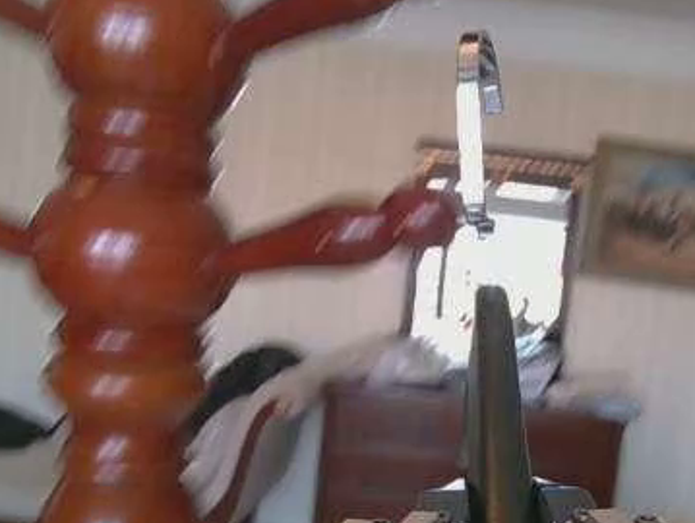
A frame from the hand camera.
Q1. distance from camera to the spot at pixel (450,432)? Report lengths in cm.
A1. From the viewpoint of this photo, the spot at pixel (450,432) is 286.8 centimetres away.

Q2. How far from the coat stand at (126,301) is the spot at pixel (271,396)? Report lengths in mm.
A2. A straight line from the spot at pixel (271,396) to the coat stand at (126,301) would be 2443 millimetres long.

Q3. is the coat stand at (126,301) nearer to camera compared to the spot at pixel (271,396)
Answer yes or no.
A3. Yes

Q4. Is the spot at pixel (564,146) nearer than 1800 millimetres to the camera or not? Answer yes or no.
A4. No

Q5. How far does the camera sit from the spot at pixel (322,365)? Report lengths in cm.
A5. The distance from the camera to the spot at pixel (322,365) is 314.7 centimetres.

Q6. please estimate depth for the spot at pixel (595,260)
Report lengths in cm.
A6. The distance between the lens and the spot at pixel (595,260) is 325.2 centimetres.

